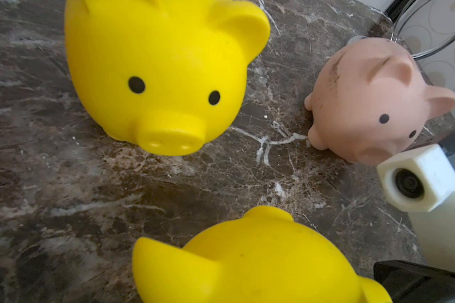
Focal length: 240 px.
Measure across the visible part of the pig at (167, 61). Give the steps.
Actual size ≈ 9.0 cm
Edges: (68, 61), (250, 61)
Size in pixels = 250 - 68 = 182 px
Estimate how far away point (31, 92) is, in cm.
15.7
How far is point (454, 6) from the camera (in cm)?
55.5
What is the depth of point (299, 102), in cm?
28.8
